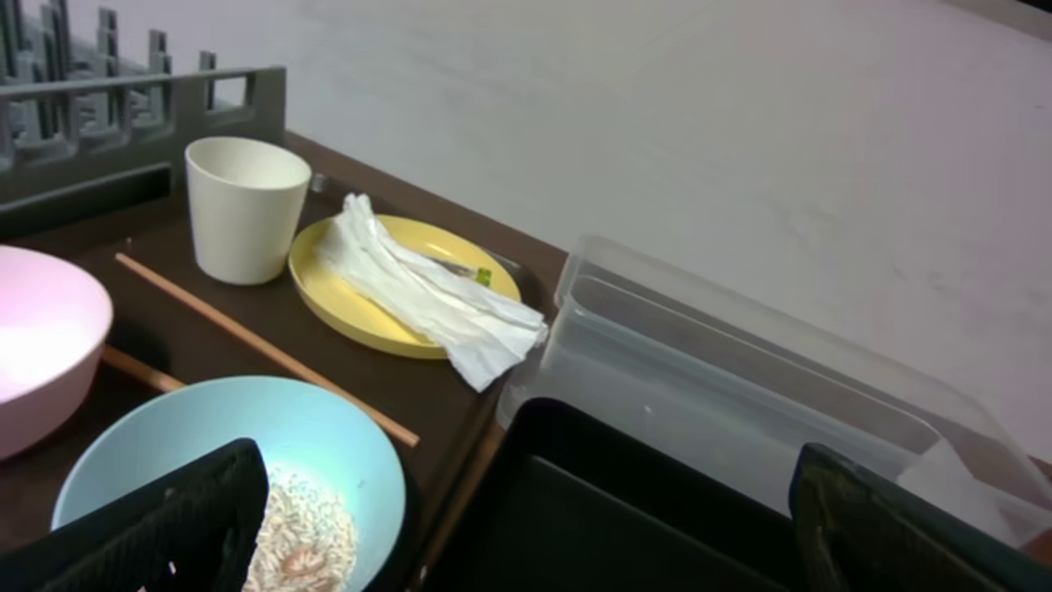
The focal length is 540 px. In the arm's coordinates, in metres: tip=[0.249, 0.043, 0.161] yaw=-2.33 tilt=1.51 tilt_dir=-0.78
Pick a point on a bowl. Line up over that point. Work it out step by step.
Bowl: at (56, 306)
Where the gripper would land: below the picture
Gap right in the picture ≈ -0.207 m
Gap up in the picture ≈ 0.162 m
Picture right, in the arm's axes = (cos(yaw), sin(yaw)) = (cos(-2.33), sin(-2.33)) = (-0.688, -0.725)
Picture up, in the arm's axes = (-sin(yaw), cos(yaw)) = (0.725, -0.688)
Move = gap right * picture right + gap up * picture up = -0.207 * (-0.688, -0.725) + 0.162 * (0.725, -0.688) = (0.260, 0.039) m
Target = tip + move = (0.249, 0.043) + (0.260, 0.039) = (0.509, 0.082) m
Distance to move = sqrt(0.260^2 + 0.039^2) = 0.263 m
Lined up to begin with (within 0.02 m)? 0.263 >= 0.02, so no
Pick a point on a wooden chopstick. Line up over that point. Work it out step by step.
Wooden chopstick: at (148, 273)
Where the gripper would land: below the picture
Gap right in the picture ≈ -0.214 m
Gap up in the picture ≈ 0.247 m
Picture right, in the arm's axes = (cos(yaw), sin(yaw)) = (cos(-2.33), sin(-2.33)) = (-0.688, -0.725)
Picture up, in the arm's axes = (-sin(yaw), cos(yaw)) = (0.725, -0.688)
Move = gap right * picture right + gap up * picture up = -0.214 * (-0.688, -0.725) + 0.247 * (0.725, -0.688) = (0.326, -0.015) m
Target = tip + move = (0.249, 0.043) + (0.326, -0.015) = (0.575, 0.028) m
Distance to move = sqrt(0.326^2 + (-0.015)^2) = 0.326 m
Lined up to begin with (within 0.02 m)? 0.326 >= 0.02, so no
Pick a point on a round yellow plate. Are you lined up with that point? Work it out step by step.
Round yellow plate: at (341, 306)
Where the gripper would land: below the picture
Gap right in the picture ≈ -0.093 m
Gap up in the picture ≈ 0.273 m
Picture right, in the arm's axes = (cos(yaw), sin(yaw)) = (cos(-2.33), sin(-2.33)) = (-0.688, -0.725)
Picture up, in the arm's axes = (-sin(yaw), cos(yaw)) = (0.725, -0.688)
Move = gap right * picture right + gap up * picture up = -0.093 * (-0.688, -0.725) + 0.273 * (0.725, -0.688) = (0.262, -0.120) m
Target = tip + move = (0.249, 0.043) + (0.262, -0.120) = (0.511, -0.077) m
Distance to move = sqrt(0.262^2 + (-0.120)^2) = 0.288 m
Lined up (within 0.02 m)? 0.288 >= 0.02, so no
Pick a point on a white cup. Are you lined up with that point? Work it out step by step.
White cup: at (253, 166)
Where the gripper would land: below the picture
Gap right in the picture ≈ -0.173 m
Gap up in the picture ≈ 0.302 m
Picture right, in the arm's axes = (cos(yaw), sin(yaw)) = (cos(-2.33), sin(-2.33)) = (-0.688, -0.725)
Picture up, in the arm's axes = (-sin(yaw), cos(yaw)) = (0.725, -0.688)
Move = gap right * picture right + gap up * picture up = -0.173 * (-0.688, -0.725) + 0.302 * (0.725, -0.688) = (0.338, -0.082) m
Target = tip + move = (0.249, 0.043) + (0.338, -0.082) = (0.587, -0.039) m
Distance to move = sqrt(0.338^2 + (-0.082)^2) = 0.348 m
Lined up (within 0.02 m)? 0.348 >= 0.02, so no
